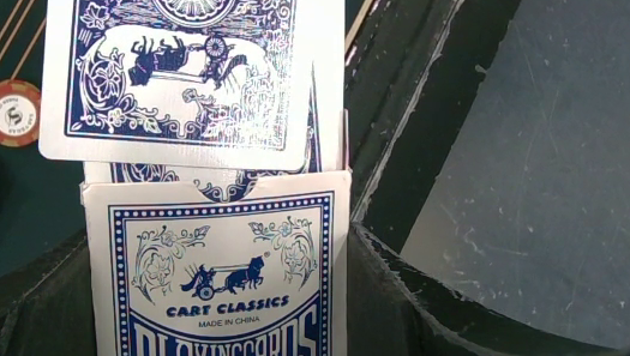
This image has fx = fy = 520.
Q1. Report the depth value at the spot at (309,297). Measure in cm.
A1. 12.9 cm

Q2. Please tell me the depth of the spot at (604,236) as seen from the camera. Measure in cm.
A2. 49.0 cm

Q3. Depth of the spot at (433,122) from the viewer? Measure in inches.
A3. 16.5 in

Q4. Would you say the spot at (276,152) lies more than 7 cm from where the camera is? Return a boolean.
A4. true

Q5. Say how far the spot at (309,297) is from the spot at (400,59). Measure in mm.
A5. 311 mm

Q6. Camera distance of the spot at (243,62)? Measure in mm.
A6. 118 mm

